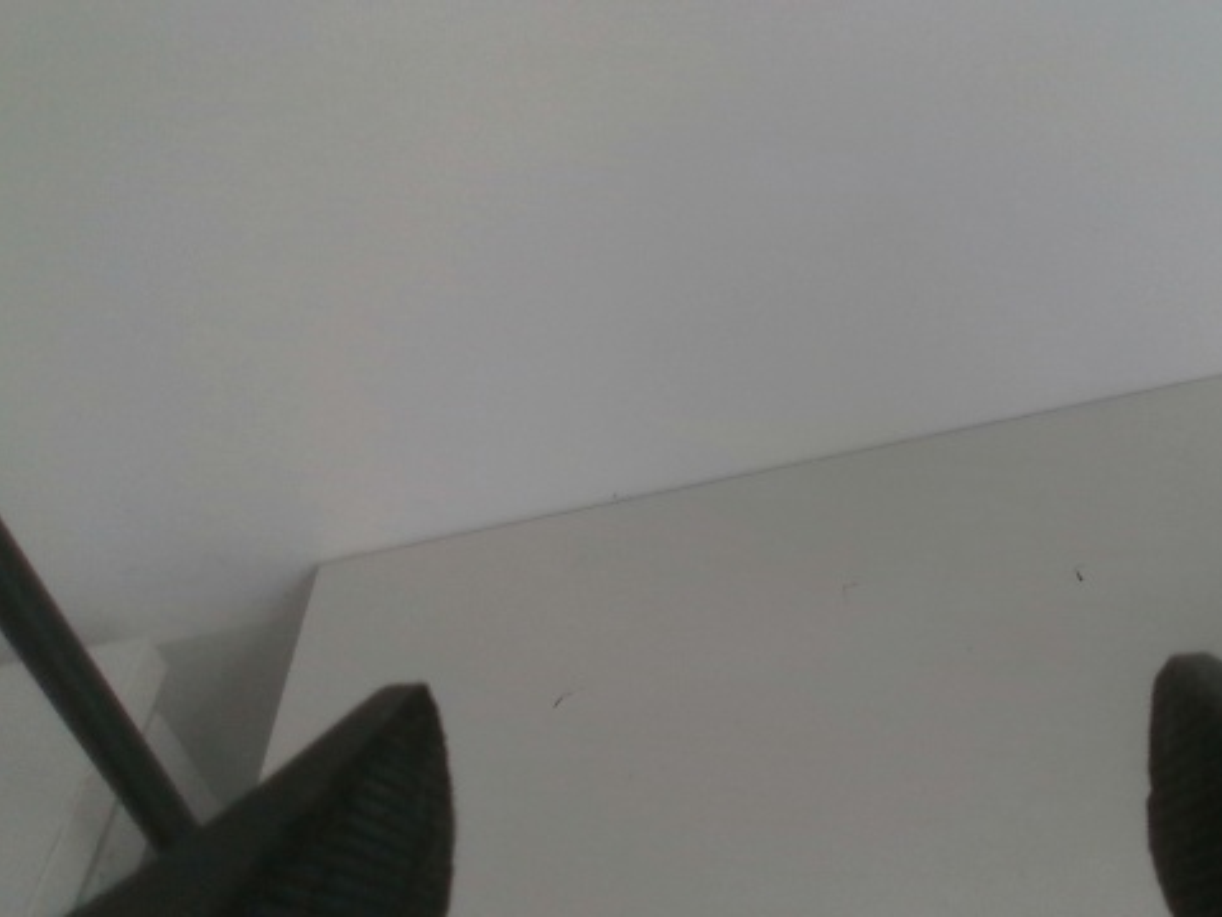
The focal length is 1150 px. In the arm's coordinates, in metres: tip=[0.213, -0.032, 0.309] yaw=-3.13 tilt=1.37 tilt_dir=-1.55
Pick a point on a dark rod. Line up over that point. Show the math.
Dark rod: at (59, 663)
Going straight down, the gripper lands: below the image
Offset right in the image: about -0.292 m
Offset up in the image: about 0.247 m
Image right, in the arm's axes = (cos(yaw), sin(yaw)) = (cos(-3.13), sin(-3.13)) = (-1.000, -0.012)
Image up, in the arm's axes = (-sin(yaw), cos(yaw)) = (0.012, -1.000)
Move = offset right * image right + offset up * image up = -0.292 * (-1.000, -0.012) + 0.247 * (0.012, -1.000) = (0.295, -0.243) m
New position = tip + move = (0.213, -0.032) + (0.295, -0.243) = (0.508, -0.275) m
Length of the move = sqrt(0.295^2 + (-0.243)^2) = 0.382 m
Lined up before moving (within 0.02 m)? 0.382 >= 0.02, so no
